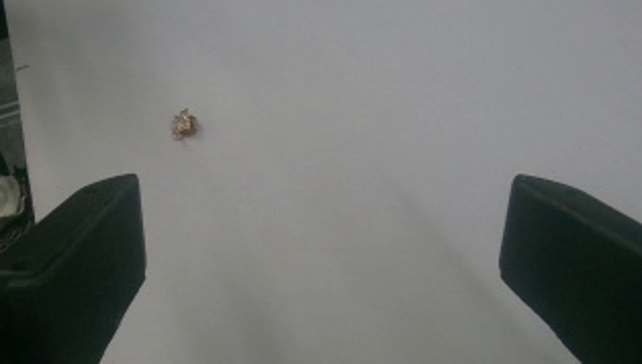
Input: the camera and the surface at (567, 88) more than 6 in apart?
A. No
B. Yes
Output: B
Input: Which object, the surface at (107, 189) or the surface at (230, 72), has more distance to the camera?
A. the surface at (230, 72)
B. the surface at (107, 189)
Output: A
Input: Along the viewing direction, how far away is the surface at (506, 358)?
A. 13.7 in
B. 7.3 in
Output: B
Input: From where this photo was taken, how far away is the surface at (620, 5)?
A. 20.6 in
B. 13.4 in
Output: B
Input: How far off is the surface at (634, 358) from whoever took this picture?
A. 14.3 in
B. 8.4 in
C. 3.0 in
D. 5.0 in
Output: C
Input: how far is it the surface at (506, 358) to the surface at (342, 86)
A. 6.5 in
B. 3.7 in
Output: A
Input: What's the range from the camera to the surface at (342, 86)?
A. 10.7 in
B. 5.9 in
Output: A
